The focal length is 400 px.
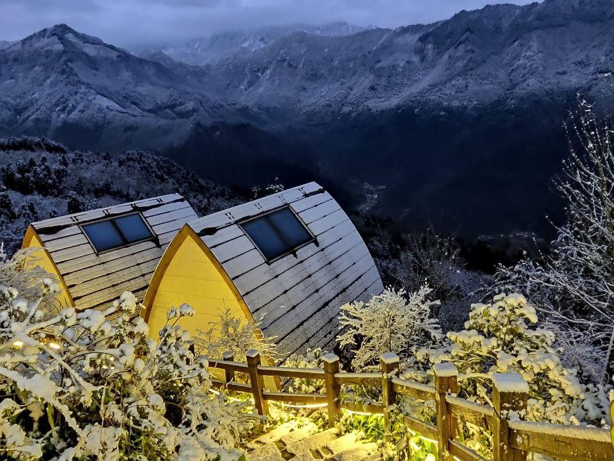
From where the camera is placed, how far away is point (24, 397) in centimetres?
268

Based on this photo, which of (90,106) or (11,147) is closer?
(11,147)

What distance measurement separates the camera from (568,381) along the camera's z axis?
15.1 feet

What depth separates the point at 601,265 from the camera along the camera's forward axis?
9987 mm

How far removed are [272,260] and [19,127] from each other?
8648 centimetres

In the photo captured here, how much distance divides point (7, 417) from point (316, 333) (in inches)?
283

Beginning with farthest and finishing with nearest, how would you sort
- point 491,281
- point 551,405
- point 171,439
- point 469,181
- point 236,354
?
point 469,181
point 491,281
point 236,354
point 551,405
point 171,439

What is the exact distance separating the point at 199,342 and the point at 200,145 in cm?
5910

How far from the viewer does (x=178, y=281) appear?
907 centimetres

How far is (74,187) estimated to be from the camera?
28095mm

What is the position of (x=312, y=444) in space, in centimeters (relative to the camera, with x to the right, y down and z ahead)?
(7, 262, 496)

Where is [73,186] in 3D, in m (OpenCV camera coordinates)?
(-16.40, -3.09, 28.14)

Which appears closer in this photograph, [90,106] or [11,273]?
[11,273]

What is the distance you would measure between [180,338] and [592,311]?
54.8ft

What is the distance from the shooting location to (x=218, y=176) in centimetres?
5072

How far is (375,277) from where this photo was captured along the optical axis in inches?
478

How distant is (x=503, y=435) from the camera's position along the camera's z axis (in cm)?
285

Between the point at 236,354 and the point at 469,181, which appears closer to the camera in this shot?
the point at 236,354

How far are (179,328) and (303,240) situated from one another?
7004 mm

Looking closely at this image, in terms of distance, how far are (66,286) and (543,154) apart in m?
63.7

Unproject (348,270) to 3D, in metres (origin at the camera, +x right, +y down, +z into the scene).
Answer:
(1.18, 1.14, 11.30)

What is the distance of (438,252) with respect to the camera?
21698 mm

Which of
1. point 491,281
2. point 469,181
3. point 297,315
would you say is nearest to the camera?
point 297,315
